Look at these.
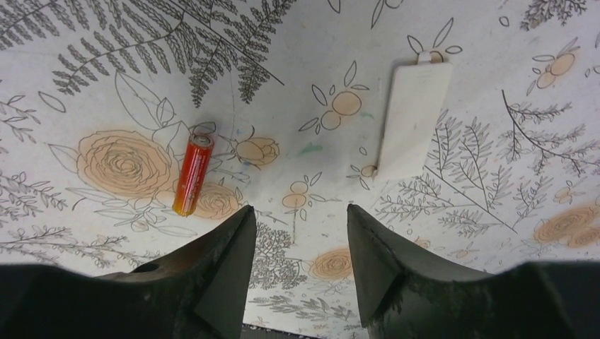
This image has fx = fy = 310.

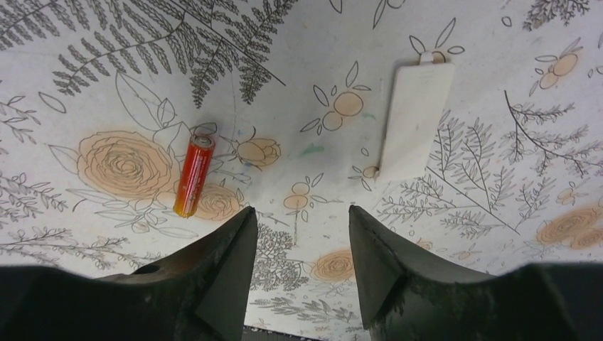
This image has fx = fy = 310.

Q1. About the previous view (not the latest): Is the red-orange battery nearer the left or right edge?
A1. left

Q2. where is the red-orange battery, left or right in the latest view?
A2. left

